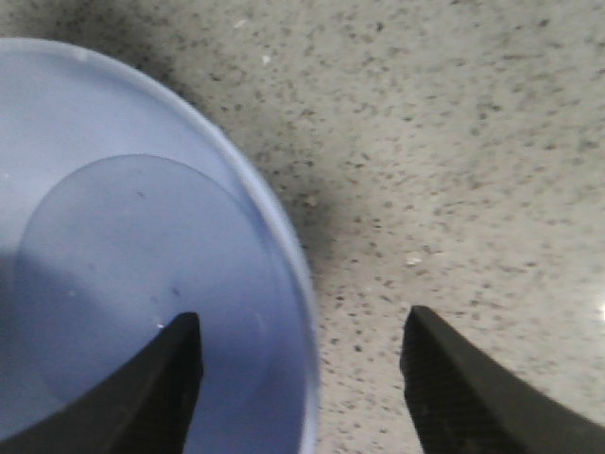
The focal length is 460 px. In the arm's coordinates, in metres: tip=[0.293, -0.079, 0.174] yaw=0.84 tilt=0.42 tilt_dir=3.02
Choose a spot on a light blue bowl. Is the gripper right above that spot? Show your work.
Light blue bowl: pixel (105, 246)
Where the gripper would land: (308, 343)
Error right in the picture ≈ -0.091 m
Error up in the picture ≈ 0.022 m
Picture right, in the arm's axes = (cos(yaw), sin(yaw)) = (cos(0.84), sin(0.84)) = (0.667, 0.745)
Picture up, in the arm's axes = (-sin(yaw), cos(yaw)) = (-0.745, 0.667)
Move = error right × picture right + error up × picture up = -0.091 × (0.667, 0.745) + 0.022 × (-0.745, 0.667) = (-0.077, -0.053) m
New position = tip + move = (0.293, -0.079) + (-0.077, -0.053) = (0.216, -0.132) m
Distance to move = √((-0.077)² + (-0.053)²) = 0.093 m
Lined up (within 0.02 m)? 0.093 ≥ 0.02, so no
